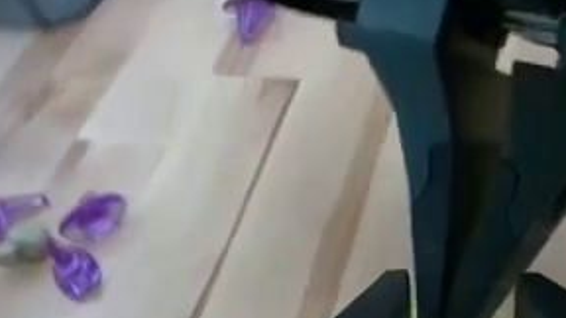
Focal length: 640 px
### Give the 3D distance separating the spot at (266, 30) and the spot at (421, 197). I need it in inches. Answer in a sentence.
That's roughly 7.0 in.

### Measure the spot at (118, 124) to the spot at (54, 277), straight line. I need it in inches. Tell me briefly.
2.9 in

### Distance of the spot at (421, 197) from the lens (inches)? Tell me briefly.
5.8 in from the camera.

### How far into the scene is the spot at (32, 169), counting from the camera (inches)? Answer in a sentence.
I'd say 11.1 in.

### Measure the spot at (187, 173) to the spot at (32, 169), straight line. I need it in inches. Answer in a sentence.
They're about 2.7 in apart.

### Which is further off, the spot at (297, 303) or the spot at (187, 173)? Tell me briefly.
the spot at (187, 173)

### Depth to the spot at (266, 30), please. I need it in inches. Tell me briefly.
12.0 in, roughly.

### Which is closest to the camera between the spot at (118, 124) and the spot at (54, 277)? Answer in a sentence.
It's the spot at (54, 277).

